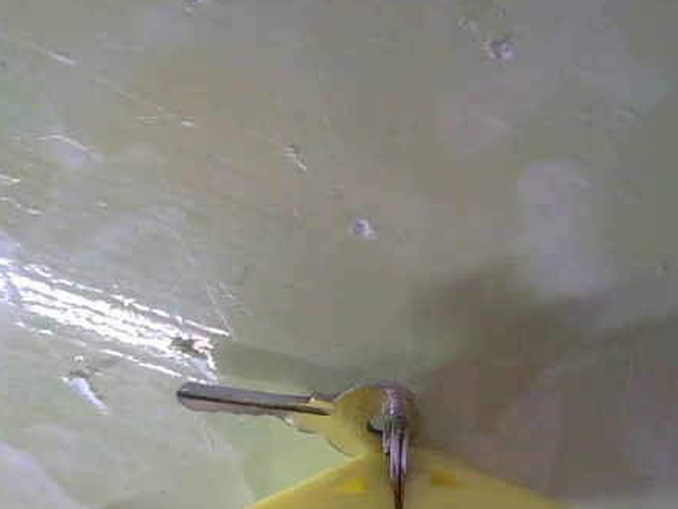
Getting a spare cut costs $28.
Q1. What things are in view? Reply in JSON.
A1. ["key", "metal ring", "yellow object", "mottled surface"]

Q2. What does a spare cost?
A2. A spare costs $28.

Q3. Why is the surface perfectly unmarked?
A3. It isn't unmarked; it has scratches and chips.

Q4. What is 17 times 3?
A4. It's 51

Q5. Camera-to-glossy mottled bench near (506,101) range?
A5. About 0.083 meters

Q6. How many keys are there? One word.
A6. One

